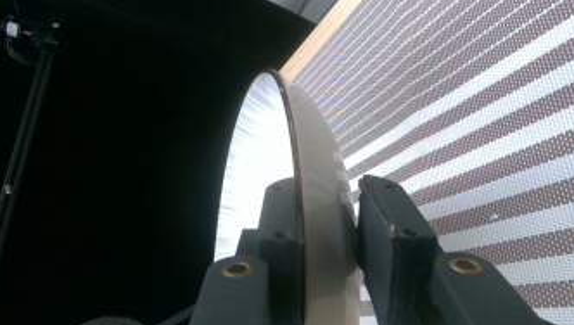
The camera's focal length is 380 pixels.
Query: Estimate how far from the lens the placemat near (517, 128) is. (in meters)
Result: 0.201
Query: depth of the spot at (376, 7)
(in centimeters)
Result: 34.7
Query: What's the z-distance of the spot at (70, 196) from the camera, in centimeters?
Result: 115.4
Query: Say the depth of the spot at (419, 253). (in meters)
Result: 0.073
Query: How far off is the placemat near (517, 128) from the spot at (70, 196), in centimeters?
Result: 124.1
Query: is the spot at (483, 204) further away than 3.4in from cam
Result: Yep
